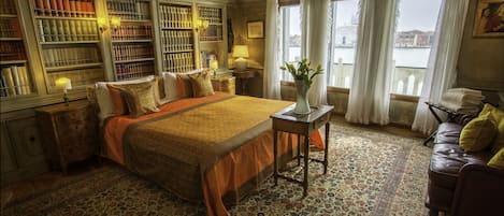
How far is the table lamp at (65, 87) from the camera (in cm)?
298.7
